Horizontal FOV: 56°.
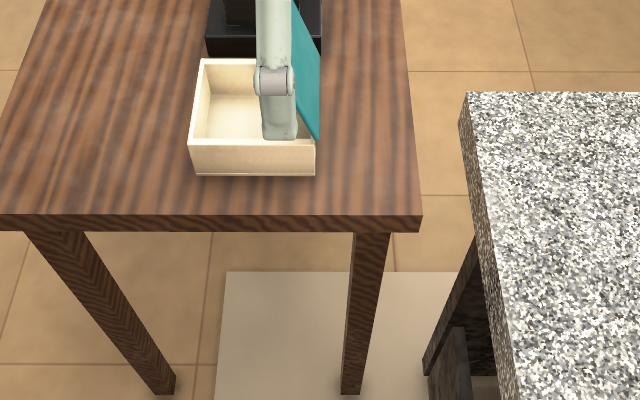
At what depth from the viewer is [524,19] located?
216.7 centimetres

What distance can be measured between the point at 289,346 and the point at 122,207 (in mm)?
867

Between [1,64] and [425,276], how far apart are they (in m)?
1.572

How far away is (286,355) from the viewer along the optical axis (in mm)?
1477

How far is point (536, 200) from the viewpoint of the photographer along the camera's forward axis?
0.659 meters

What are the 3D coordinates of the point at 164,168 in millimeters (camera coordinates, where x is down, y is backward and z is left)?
(-39, -745, 192)

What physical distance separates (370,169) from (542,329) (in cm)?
27.7

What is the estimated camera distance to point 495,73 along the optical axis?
6.622ft

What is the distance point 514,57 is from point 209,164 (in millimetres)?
1622

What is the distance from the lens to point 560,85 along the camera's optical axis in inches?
78.27

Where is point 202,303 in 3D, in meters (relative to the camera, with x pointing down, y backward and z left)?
(0.268, -1.562, 0.304)

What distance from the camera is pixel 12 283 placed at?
1.593 m

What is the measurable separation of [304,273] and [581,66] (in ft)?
3.961

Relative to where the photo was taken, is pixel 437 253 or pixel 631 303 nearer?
pixel 631 303

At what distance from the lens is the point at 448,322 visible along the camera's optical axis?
1.136 m

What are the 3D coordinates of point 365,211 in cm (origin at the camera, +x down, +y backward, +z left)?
(1.4, -71.0, -5.4)

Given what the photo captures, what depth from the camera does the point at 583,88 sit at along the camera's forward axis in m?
1.981

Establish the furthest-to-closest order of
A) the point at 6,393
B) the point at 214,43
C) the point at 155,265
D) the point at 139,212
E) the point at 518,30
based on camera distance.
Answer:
the point at 518,30 > the point at 155,265 > the point at 6,393 > the point at 214,43 > the point at 139,212

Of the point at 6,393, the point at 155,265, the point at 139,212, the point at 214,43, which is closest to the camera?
the point at 139,212

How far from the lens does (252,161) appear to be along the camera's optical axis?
71.3 cm

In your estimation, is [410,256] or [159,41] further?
[410,256]

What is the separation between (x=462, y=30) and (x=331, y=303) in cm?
114.6

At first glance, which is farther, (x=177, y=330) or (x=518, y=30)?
(x=518, y=30)
